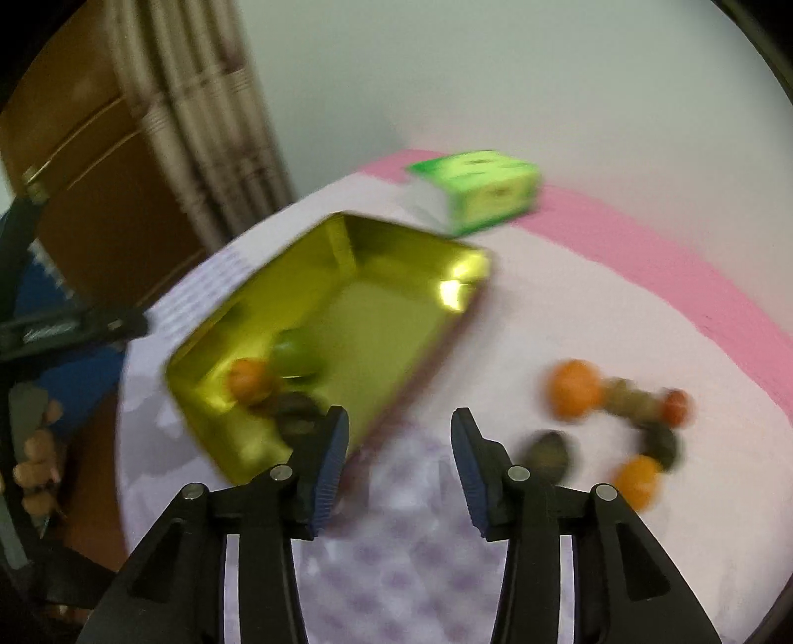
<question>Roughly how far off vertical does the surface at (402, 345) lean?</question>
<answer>89°</answer>
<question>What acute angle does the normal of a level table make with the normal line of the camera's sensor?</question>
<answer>41°</answer>
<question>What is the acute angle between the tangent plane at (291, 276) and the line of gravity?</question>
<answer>2°</answer>
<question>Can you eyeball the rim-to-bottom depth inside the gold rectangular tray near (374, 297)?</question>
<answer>4.5 cm</answer>
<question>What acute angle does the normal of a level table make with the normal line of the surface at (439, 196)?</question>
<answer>89°</answer>
